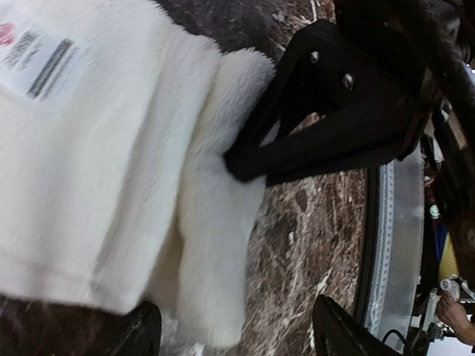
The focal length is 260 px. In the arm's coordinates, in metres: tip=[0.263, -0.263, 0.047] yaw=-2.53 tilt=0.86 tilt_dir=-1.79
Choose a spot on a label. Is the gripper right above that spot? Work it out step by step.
Label: at (30, 70)
Where the gripper would land: (196, 295)
Gap right in the picture ≈ -0.080 m
Gap up in the picture ≈ 0.094 m
Picture right, in the arm's axes = (cos(yaw), sin(yaw)) = (cos(-2.53), sin(-2.53)) = (-0.819, -0.574)
Picture up, in the arm's axes = (-sin(yaw), cos(yaw)) = (0.574, -0.819)
Move = gap right × picture right + gap up × picture up = -0.080 × (-0.819, -0.574) + 0.094 × (0.574, -0.819) = (0.119, -0.031) m
Goal = tip + move = (0.263, -0.263) + (0.119, -0.031) = (0.382, -0.294) m
Distance to move = √(0.119² + (-0.031)²) = 0.123 m
Lined up (within 0.02 m)? 0.123 ≥ 0.02, so no
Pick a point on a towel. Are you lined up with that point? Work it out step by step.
Towel: at (149, 193)
Where the gripper would land: (196, 295)
Gap right in the picture ≈ -0.029 m
Gap up in the picture ≈ 0.049 m
Picture right, in the arm's axes = (cos(yaw), sin(yaw)) = (cos(-2.53), sin(-2.53)) = (-0.819, -0.574)
Picture up, in the arm's axes = (-sin(yaw), cos(yaw)) = (0.574, -0.819)
Move = gap right × picture right + gap up × picture up = -0.029 × (-0.819, -0.574) + 0.049 × (0.574, -0.819) = (0.052, -0.023) m
Goal = tip + move = (0.263, -0.263) + (0.052, -0.023) = (0.315, -0.286) m
Distance to move = √(0.052² + (-0.023)²) = 0.057 m
Lined up (within 0.02 m)? 0.057 ≥ 0.02, so no
